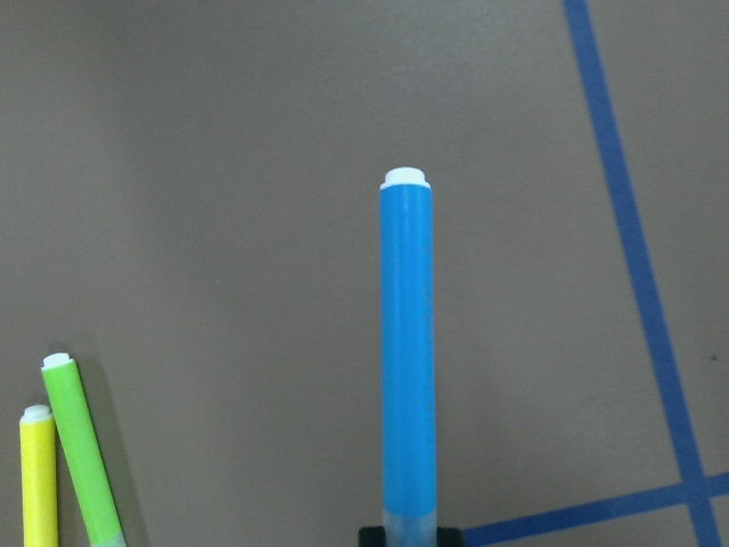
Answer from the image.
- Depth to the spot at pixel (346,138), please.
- Around 0.252 m.
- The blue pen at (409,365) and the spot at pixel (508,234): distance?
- Around 0.128 m.
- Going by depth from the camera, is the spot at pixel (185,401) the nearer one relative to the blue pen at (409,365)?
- No.
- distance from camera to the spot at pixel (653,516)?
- Around 0.240 m.
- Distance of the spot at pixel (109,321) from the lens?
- Around 0.272 m.
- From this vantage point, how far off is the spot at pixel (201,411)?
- Around 0.266 m.
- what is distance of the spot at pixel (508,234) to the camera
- Around 0.243 m.
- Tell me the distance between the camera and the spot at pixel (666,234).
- Around 0.234 m.
